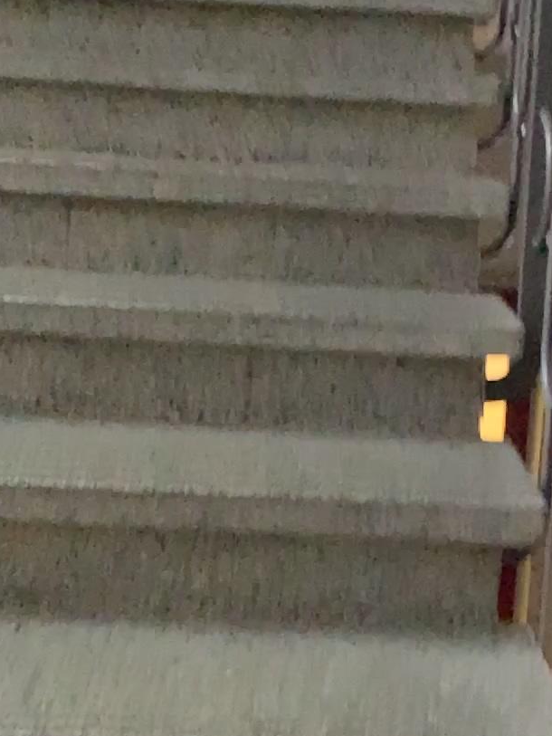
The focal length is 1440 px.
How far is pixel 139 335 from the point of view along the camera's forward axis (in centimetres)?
187

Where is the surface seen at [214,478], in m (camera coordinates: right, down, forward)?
(-0.07, 0.13, 1.73)

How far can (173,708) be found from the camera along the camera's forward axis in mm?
1429

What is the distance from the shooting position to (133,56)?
2.55m

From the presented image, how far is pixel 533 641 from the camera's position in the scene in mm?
1611

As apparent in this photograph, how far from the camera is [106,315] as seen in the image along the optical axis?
1870 millimetres

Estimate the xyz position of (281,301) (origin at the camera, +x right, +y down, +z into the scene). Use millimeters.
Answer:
(9, -87, 1899)

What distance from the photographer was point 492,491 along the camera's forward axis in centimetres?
174

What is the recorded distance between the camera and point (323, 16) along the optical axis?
2.70 m

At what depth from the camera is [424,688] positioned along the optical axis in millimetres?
1492

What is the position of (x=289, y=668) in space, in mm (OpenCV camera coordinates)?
(14, 315, 1510)

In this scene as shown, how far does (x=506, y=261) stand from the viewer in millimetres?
1870
